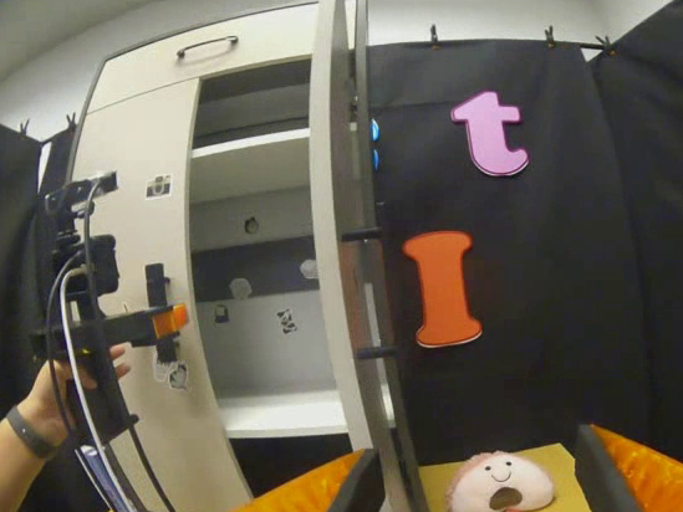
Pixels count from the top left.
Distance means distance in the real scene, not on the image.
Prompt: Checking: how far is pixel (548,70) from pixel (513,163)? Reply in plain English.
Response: Somewhere around 0.42 metres.

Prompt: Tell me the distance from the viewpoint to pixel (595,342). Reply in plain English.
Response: Depth: 0.86 metres.

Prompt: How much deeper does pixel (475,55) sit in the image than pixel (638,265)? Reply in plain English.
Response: Estimated 0.22 metres.

